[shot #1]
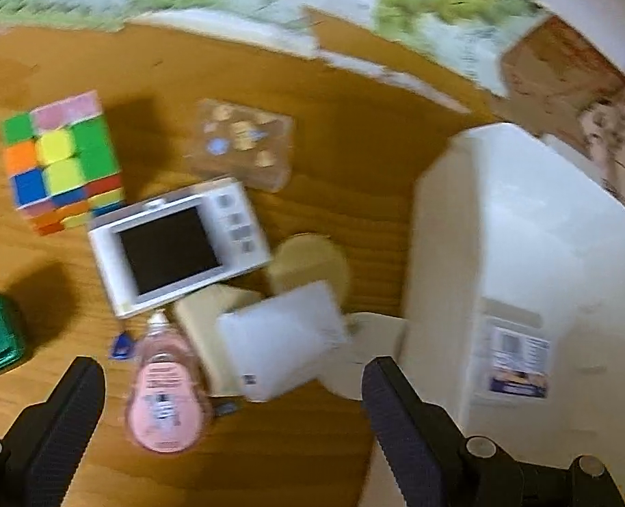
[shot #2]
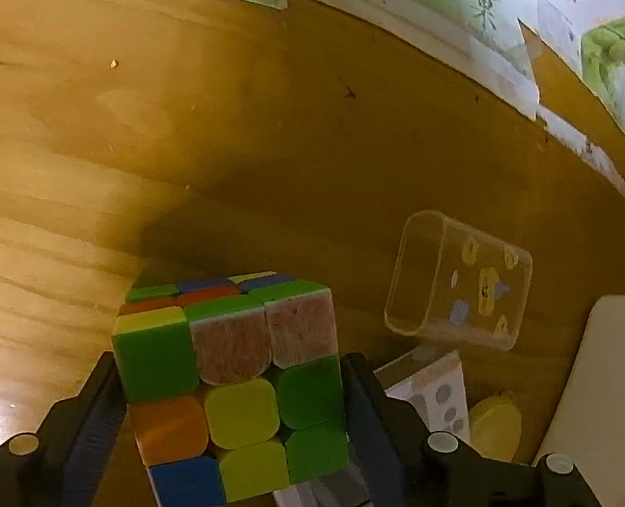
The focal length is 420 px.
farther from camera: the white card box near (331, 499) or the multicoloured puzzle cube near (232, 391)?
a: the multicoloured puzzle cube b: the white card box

b

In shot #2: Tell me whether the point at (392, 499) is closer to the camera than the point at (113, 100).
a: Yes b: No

a

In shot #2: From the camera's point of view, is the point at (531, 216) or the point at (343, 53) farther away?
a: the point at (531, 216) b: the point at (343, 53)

a

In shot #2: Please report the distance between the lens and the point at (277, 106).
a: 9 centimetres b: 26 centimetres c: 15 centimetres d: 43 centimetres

c

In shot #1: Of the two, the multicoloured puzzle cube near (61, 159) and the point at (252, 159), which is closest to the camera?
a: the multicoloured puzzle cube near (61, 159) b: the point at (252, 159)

a

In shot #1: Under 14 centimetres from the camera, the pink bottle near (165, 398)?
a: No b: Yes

a

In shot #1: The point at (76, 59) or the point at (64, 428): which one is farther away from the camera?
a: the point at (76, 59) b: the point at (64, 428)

a

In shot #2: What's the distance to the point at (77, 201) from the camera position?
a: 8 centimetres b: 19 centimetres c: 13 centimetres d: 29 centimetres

c

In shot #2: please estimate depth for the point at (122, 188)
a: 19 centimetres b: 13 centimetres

b

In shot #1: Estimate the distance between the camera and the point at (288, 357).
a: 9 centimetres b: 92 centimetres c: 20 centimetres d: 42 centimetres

c

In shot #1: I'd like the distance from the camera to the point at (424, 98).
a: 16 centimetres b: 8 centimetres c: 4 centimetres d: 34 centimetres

d

